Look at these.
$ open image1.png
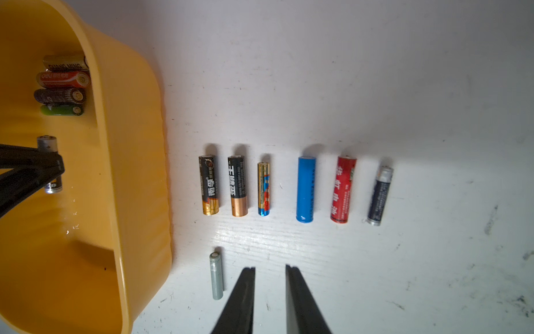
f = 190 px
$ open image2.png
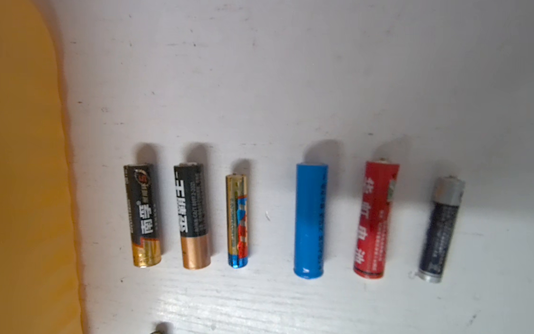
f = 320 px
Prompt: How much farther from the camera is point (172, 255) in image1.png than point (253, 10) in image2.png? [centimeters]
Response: 5.7 cm

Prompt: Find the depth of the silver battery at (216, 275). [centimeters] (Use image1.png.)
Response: about 18.4 cm

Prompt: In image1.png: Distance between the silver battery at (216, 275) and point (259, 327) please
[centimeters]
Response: about 6.9 cm

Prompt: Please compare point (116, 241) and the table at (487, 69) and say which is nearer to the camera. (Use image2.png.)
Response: the table at (487, 69)

